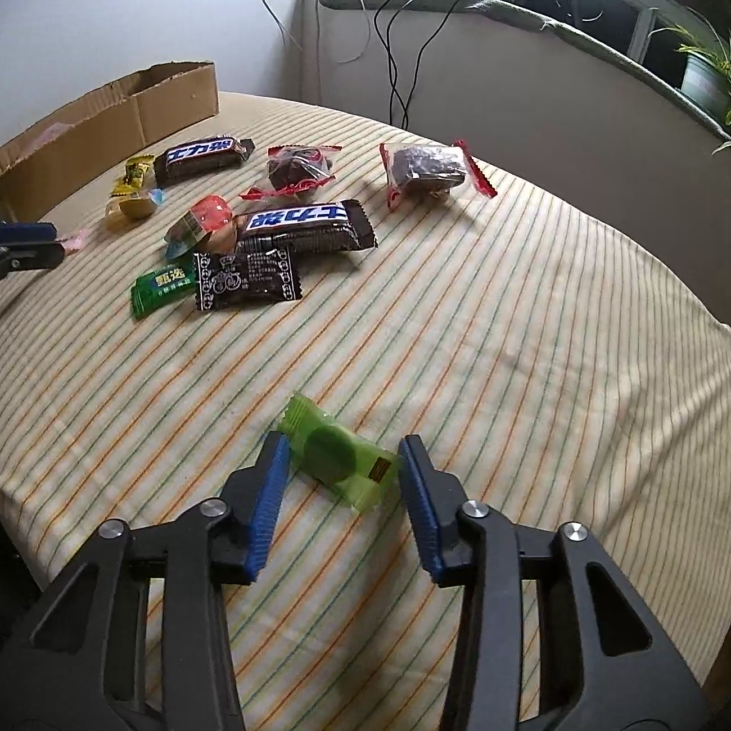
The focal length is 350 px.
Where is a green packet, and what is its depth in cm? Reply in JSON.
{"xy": [326, 450], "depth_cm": 11.7}
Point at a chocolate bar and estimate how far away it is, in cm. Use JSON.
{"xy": [185, 161], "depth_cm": 21.3}
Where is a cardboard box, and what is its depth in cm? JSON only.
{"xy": [98, 130], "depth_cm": 19.9}
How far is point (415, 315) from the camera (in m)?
0.164
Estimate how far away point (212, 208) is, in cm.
17.4
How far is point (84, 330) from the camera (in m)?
0.146
